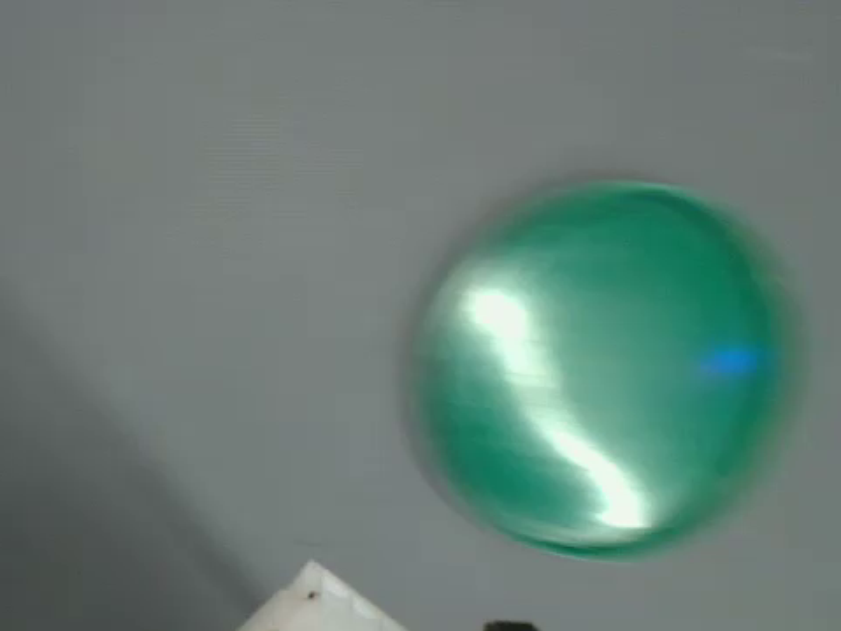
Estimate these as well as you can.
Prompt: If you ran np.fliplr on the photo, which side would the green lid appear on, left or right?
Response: left

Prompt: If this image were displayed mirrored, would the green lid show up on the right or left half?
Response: left

